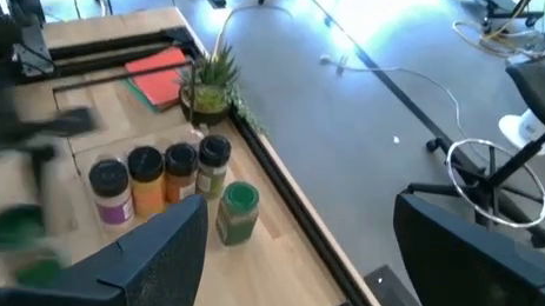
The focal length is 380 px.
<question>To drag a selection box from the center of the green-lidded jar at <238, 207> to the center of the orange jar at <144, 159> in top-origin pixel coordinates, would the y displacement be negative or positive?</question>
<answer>Negative</answer>
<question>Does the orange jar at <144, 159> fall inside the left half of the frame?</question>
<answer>Yes</answer>
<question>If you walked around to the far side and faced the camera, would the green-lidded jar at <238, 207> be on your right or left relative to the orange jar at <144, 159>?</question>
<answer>Left</answer>
